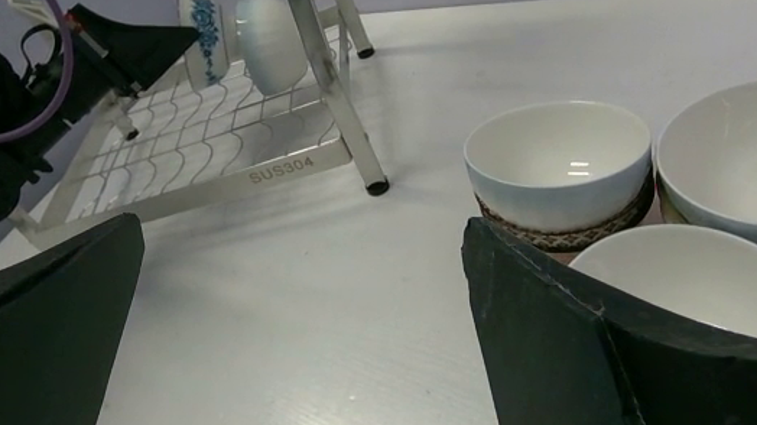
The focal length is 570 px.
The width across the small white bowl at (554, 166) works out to 10.7 centimeters.
